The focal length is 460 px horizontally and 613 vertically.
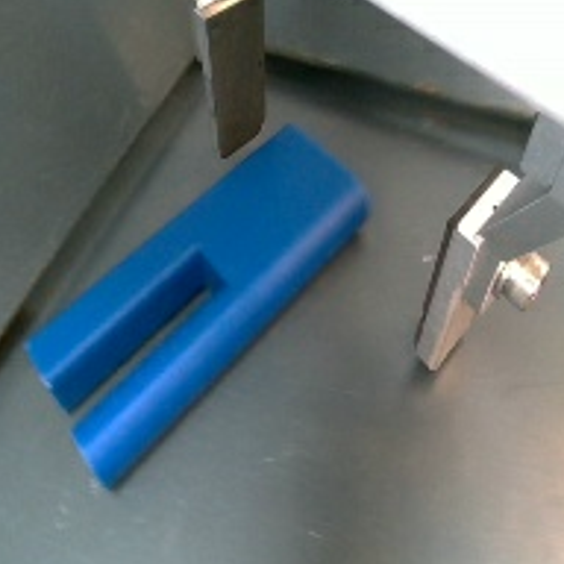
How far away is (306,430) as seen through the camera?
0.13 m

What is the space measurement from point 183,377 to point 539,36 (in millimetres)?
96

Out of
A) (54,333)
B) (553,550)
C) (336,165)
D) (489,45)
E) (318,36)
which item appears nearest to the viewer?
(489,45)

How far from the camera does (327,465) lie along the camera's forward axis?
120mm

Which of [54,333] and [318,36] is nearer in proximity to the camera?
[54,333]

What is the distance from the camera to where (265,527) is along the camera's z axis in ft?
0.37

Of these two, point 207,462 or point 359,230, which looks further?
point 359,230

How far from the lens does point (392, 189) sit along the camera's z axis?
169 millimetres

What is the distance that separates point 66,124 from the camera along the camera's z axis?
0.16m

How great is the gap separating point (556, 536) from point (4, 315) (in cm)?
15.8

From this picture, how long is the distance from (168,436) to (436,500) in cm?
7.2

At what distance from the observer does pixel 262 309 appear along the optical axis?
133 millimetres

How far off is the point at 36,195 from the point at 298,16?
0.11m

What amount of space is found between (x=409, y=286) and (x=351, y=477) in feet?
0.17

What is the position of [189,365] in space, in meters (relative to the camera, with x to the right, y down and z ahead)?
(-0.025, 0.017, 0.123)

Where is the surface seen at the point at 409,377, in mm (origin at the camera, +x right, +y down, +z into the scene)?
(37, 21, 131)

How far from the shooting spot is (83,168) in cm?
16.1

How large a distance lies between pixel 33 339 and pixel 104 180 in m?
0.06

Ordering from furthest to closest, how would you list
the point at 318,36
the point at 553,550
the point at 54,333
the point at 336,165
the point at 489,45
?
the point at 318,36, the point at 336,165, the point at 54,333, the point at 553,550, the point at 489,45

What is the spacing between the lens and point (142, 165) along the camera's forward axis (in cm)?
18.1

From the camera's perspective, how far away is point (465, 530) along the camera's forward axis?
0.11 meters

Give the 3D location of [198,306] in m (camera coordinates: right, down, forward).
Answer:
(-0.026, 0.006, 0.147)
